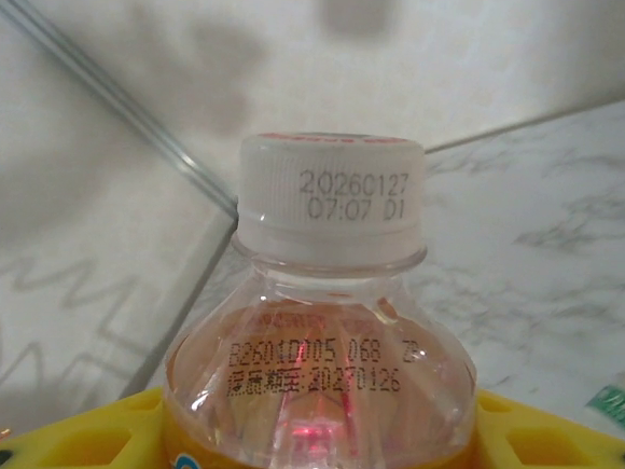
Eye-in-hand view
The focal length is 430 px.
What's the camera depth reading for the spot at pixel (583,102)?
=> 46 centimetres.
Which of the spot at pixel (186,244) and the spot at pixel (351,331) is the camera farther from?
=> The spot at pixel (186,244).
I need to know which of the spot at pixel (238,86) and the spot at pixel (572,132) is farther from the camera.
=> The spot at pixel (238,86).
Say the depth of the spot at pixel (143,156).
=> 81 centimetres.
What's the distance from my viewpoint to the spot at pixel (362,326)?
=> 8 centimetres.
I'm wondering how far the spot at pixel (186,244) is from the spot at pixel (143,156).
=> 19 centimetres.
